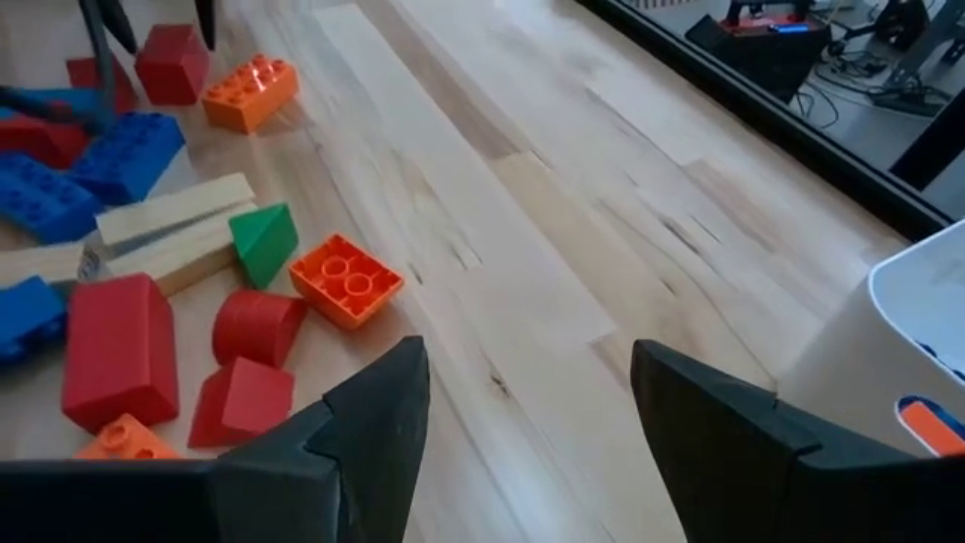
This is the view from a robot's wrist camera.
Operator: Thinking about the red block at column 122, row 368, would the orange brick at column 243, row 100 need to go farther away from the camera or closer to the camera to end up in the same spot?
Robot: closer
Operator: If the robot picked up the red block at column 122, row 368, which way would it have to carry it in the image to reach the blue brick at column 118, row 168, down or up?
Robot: up
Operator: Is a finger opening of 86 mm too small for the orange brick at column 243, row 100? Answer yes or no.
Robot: no
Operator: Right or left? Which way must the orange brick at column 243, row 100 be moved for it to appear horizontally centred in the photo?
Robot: right
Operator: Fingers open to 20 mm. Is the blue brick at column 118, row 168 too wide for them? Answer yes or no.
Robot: yes
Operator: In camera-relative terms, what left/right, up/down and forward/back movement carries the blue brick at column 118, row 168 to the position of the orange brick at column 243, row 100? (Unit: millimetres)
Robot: right: 41 mm; up: 57 mm; forward: 56 mm
